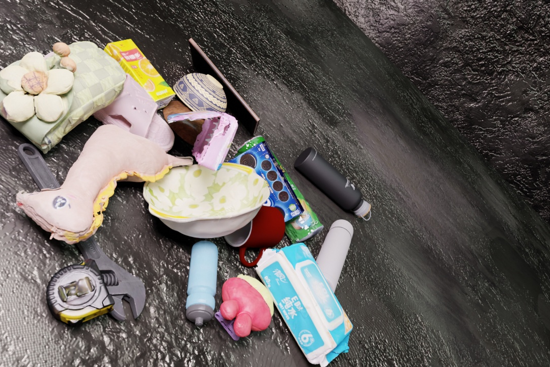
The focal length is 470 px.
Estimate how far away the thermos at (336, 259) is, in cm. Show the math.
Opposite edges: (349, 221), (328, 283)
Physical size across the line of sight ≈ 13.1 cm
Apparent size = √((349 − 328)² + (283 − 221)²) = 65 px
Depth = focal length × physical size ÷ apparent size = 470 × 13.1 ÷ 65 = 94.7 cm
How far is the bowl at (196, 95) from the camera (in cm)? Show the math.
Opposite edges: (175, 92), (224, 92)
Physical size across the line of sight ≈ 9.9 cm
Apparent size = 224 − 175 = 49 px
Depth = focal length × physical size ÷ apparent size = 470 × 9.9 ÷ 49 = 95.0 cm
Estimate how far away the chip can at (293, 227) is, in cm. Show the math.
Opposite edges: (243, 144), (312, 237)
Physical size across the line of sight ≈ 22.8 cm
Apparent size = √((312 − 243)² + (237 − 144)²) = 116 px
Depth = focal length × physical size ÷ apparent size = 470 × 22.8 ÷ 116 = 92.4 cm
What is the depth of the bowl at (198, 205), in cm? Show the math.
Opposite edges: (143, 196), (268, 190)
Physical size across the line of sight ≈ 19.3 cm
Apparent size = √((268 − 143)² + (196 − 190)²) = 125 px
Depth = focal length × physical size ÷ apparent size = 470 × 19.3 ÷ 125 = 72.6 cm
